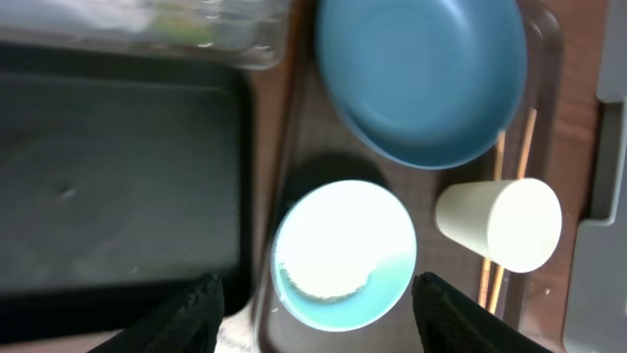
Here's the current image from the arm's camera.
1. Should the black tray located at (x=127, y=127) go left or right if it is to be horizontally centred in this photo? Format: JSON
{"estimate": "right"}
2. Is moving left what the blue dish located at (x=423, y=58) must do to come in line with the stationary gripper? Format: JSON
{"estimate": true}
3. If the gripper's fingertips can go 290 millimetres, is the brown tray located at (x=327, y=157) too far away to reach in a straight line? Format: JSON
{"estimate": false}
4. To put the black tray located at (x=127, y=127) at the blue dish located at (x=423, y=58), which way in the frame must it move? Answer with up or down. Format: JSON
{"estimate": "up"}
